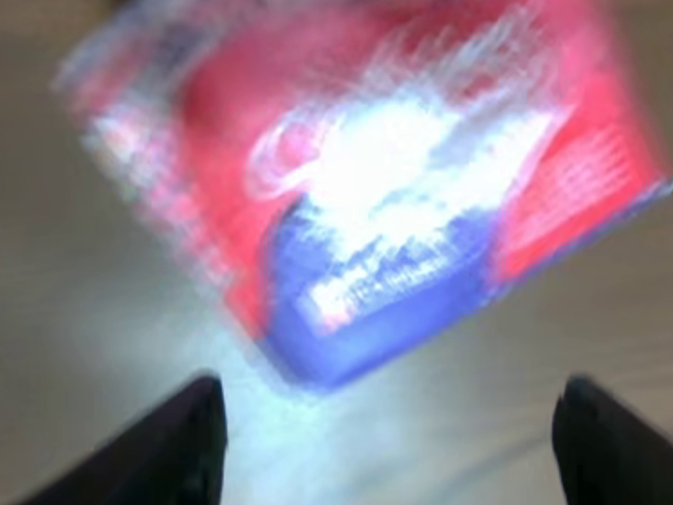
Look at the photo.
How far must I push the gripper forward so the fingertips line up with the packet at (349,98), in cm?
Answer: 6.0 centimeters
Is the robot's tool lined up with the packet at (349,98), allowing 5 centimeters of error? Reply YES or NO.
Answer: YES
